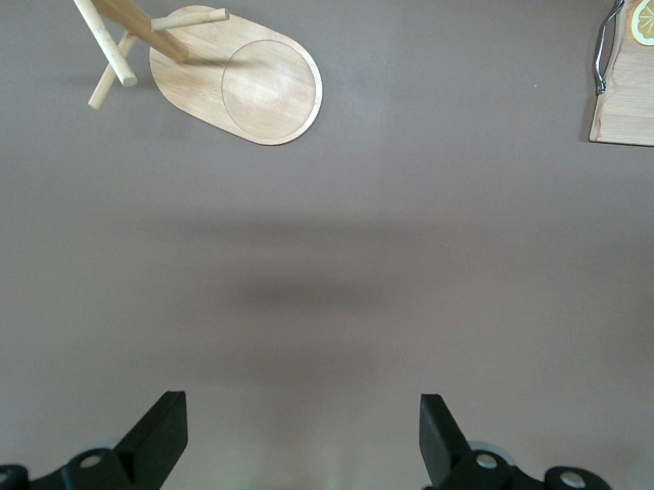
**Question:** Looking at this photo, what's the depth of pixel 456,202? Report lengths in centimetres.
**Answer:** 56.0 centimetres

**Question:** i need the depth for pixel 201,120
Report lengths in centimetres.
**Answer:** 51.5 centimetres

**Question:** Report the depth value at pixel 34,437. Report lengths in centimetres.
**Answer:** 63.1 centimetres

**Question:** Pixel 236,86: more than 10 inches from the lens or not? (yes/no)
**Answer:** Yes

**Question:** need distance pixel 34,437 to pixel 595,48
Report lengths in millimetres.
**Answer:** 1003 millimetres

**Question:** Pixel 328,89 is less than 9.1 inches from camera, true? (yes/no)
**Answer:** No

